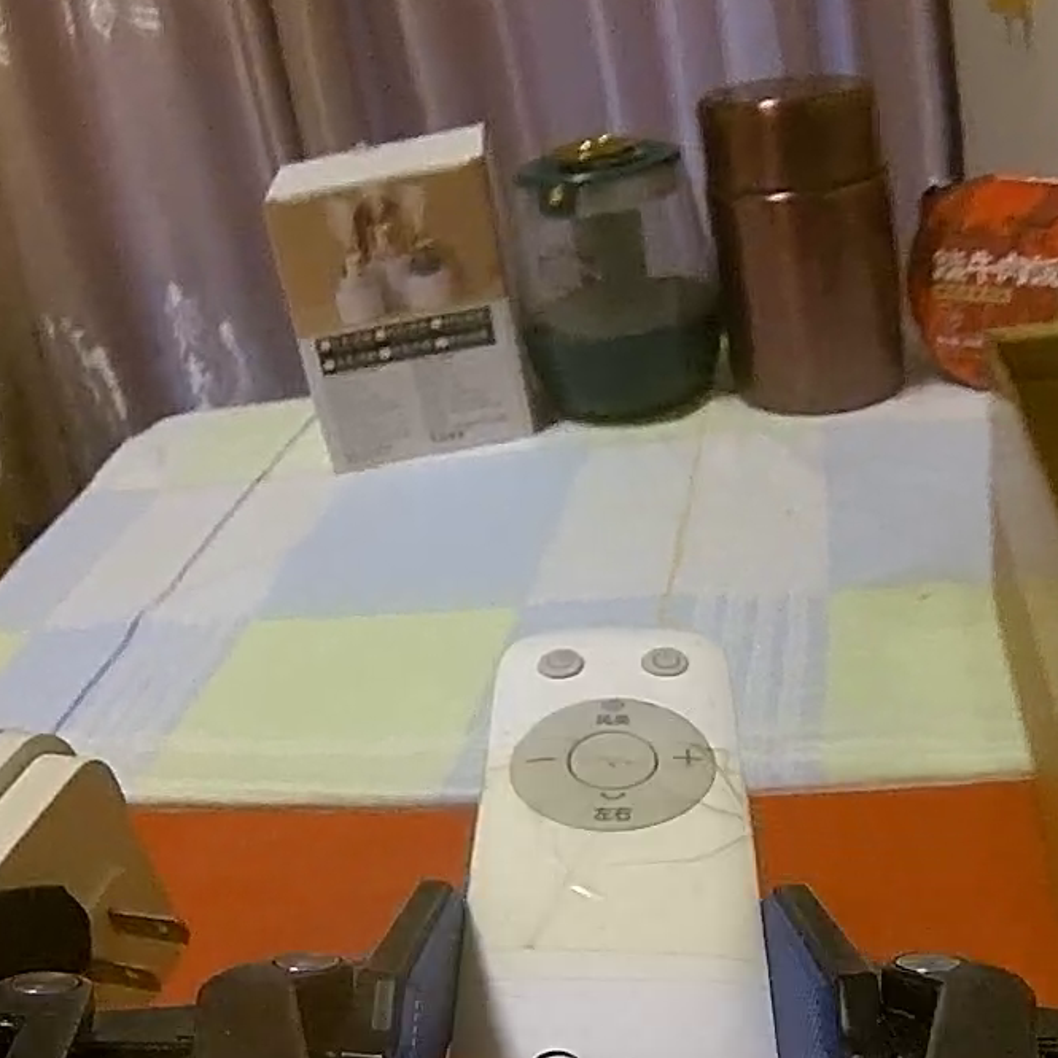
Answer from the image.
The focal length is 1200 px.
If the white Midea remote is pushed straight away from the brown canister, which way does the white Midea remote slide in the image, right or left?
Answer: Left.
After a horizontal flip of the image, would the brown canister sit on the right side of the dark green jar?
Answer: No.
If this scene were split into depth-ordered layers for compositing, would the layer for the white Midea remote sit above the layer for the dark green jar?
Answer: Yes.
